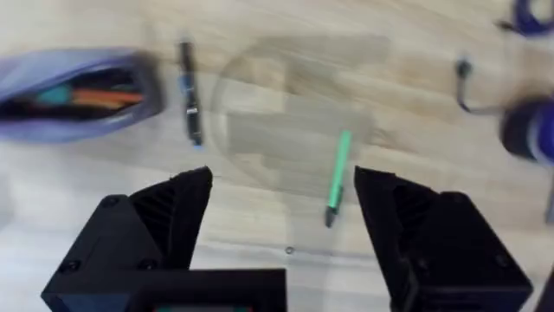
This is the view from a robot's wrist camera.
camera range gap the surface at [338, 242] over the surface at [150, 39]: 9.2 cm
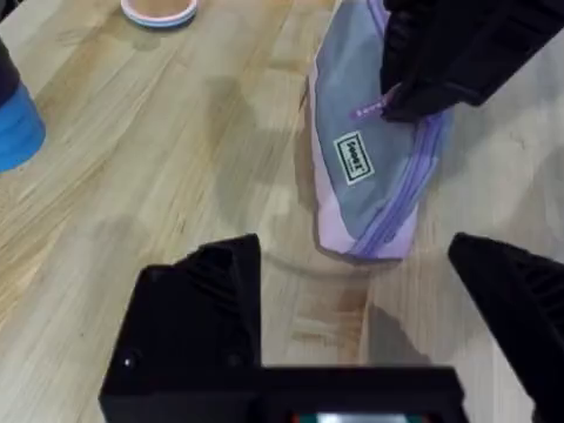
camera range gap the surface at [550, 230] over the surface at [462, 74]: 15.3 cm
